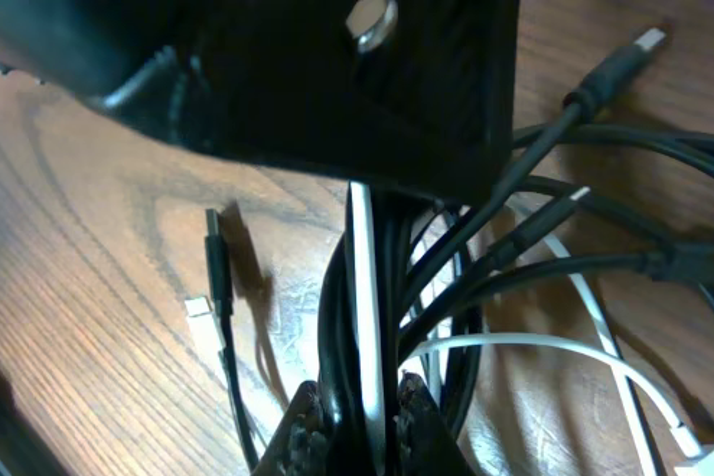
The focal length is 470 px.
What is the two-direction offset between the gripper axis and the white plug at pixel (708, 475)?
Answer: Right by 4 in and down by 1 in.
How far back from the lens is the white plug at pixel (708, 475)?
Answer: 5 in.
